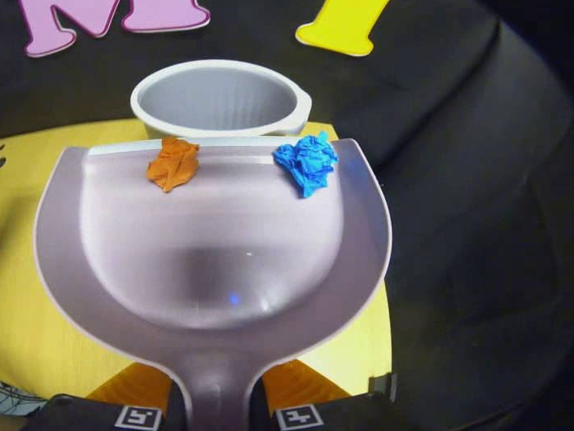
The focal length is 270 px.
From where this photo was taken, how far away is the surface at (113, 391)?
Answer: ~6.2 cm.
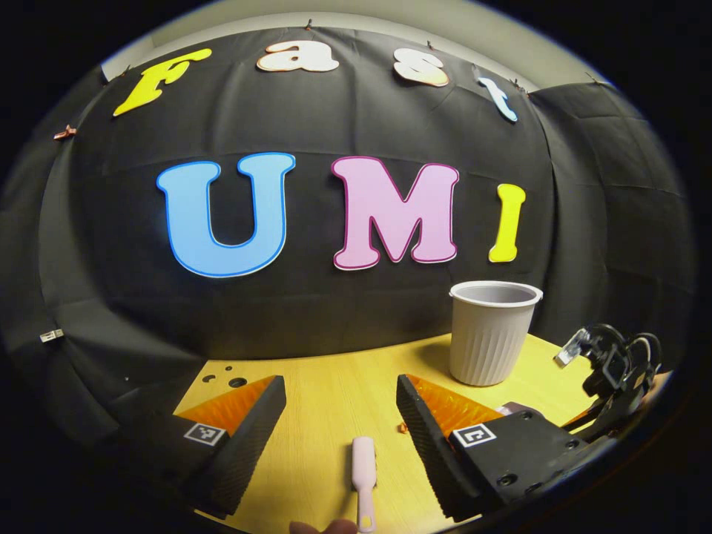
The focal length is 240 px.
From where this photo was taken, how far away is the surface at (206, 305)?
Answer: ~51.7 cm.
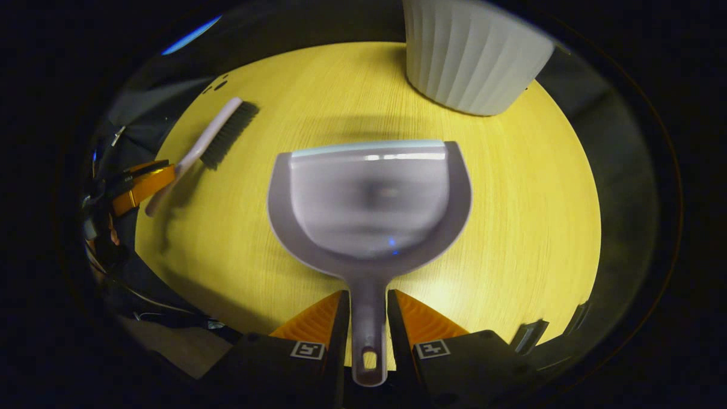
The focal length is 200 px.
From where this photo was taken, how far away is the surface at (260, 93)?
Answer: ~30.4 cm.
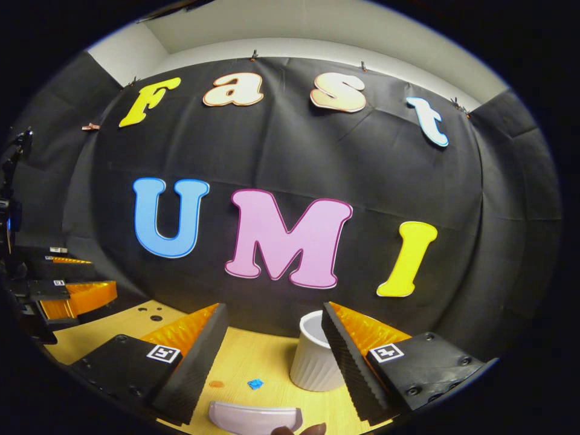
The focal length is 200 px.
From where this photo was taken, how far away is the surface at (182, 260)?
Answer: ~51.6 cm.
